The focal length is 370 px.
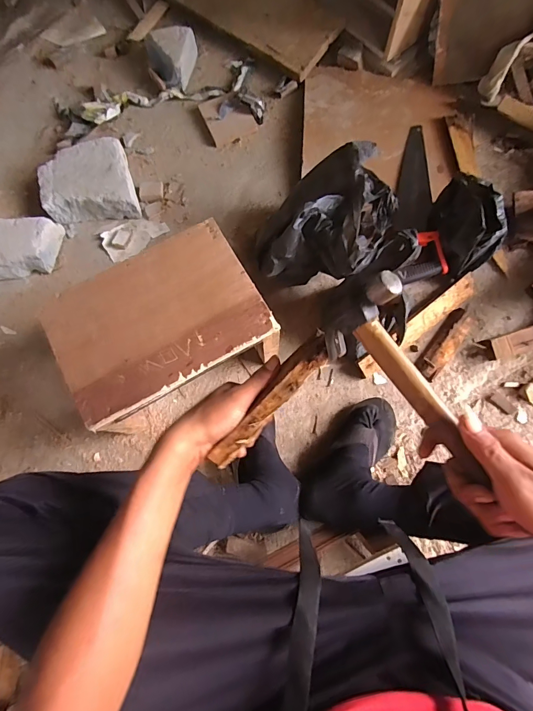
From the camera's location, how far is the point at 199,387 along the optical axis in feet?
2.547

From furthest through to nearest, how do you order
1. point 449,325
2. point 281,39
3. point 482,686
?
point 281,39 > point 449,325 > point 482,686

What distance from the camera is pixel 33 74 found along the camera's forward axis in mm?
991

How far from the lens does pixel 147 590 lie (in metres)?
0.323

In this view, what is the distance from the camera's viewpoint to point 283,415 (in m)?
0.755

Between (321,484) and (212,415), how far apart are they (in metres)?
0.351

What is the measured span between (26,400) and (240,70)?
973 mm

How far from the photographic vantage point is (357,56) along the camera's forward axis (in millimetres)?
938

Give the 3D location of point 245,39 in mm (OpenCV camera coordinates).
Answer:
(-56, -830, 969)

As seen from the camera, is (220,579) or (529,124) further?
(529,124)

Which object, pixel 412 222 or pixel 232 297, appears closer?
pixel 232 297

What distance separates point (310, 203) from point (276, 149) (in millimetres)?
410

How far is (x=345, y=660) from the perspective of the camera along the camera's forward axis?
377 mm

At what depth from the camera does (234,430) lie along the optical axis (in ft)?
1.250

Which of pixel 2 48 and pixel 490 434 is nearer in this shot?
pixel 490 434

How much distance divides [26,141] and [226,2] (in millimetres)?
638

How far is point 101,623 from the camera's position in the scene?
0.942ft

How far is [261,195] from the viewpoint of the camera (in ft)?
2.919

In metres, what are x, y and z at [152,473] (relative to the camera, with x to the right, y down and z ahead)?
(-0.106, 0.110, 0.344)

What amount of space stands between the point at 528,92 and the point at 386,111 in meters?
0.339

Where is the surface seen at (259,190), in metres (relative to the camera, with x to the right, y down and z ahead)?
(-0.017, -0.399, 0.892)

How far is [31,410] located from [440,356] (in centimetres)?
85.2

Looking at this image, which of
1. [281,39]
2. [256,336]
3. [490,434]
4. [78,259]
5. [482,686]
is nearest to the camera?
[490,434]
